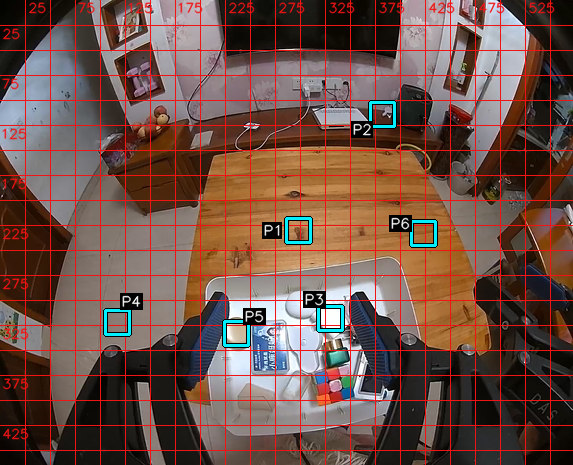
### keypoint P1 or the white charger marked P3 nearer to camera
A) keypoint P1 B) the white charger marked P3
B) the white charger marked P3

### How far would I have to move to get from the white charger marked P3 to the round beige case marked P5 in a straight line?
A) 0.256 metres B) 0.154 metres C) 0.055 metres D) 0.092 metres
B) 0.154 metres

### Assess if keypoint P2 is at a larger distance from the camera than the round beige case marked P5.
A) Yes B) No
A) Yes

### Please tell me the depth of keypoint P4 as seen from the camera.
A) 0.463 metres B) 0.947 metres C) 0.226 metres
B) 0.947 metres

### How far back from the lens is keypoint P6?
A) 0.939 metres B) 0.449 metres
B) 0.449 metres

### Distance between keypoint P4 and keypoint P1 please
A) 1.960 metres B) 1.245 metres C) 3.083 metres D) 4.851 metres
B) 1.245 metres

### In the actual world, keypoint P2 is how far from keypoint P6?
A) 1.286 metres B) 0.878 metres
A) 1.286 metres

